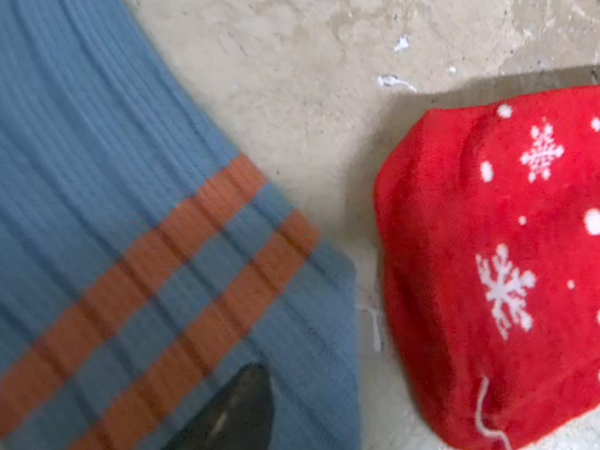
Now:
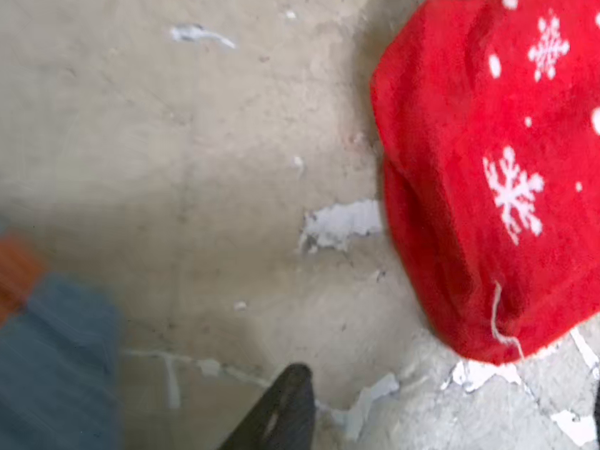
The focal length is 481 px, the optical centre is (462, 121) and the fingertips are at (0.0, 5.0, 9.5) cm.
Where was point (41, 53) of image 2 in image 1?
[304, 92]
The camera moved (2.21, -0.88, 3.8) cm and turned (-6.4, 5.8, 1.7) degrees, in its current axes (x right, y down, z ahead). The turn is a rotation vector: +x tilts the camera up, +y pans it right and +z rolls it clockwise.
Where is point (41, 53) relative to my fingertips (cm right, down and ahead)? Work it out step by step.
Match in image 1: (304, 92)
Lens distortion: small
With the camera's turn undone = (304, 92) rotated by (6.4, -5.8, -1.7) degrees = (244, 41)
Disparity in x = 244 - 41 = 203 px
Pixels from centre = 244 - 462 = -218 px
Depth = (focal length * move right - pixels from centre * move ahead) / disparity = (481 * 2.21 - (-218) * 3.8) / 203 = (1063.01 - (-828.4)) / 203 = 1891.41 / 203 = 9.3 cm
Right of the camera = (x - centre x) * depth / focal length = (41 - 462) * 9.3 / 481 = -8.1 cm
Down from the camera = (y - centre y) * depth / focal length = (53 - 121) * 9.3 / 481 = -1.3 cm
From the fingertips = (right, down, depth) - fingertips = (-8.1, -1.3, 9.3) - (0.0, 5.0, 9.5) = (-8.1, -6.3, -0.2) cm
Between the fingers? no
